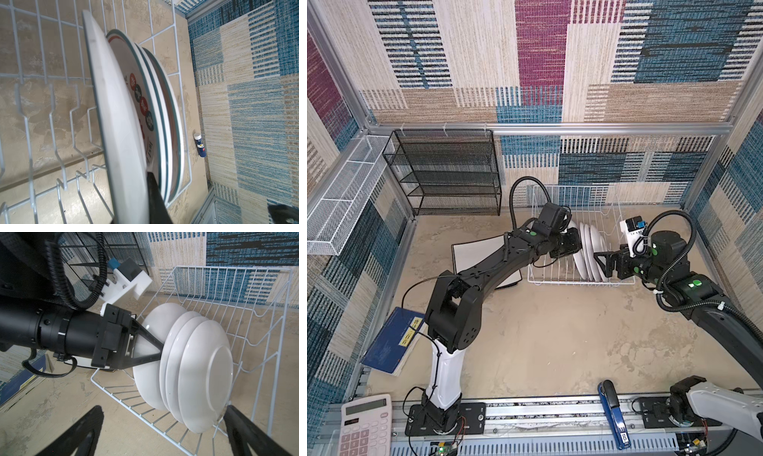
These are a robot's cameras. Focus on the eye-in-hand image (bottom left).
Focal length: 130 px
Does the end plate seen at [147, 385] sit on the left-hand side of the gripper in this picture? Yes
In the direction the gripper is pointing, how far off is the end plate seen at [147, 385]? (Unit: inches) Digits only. 3.6
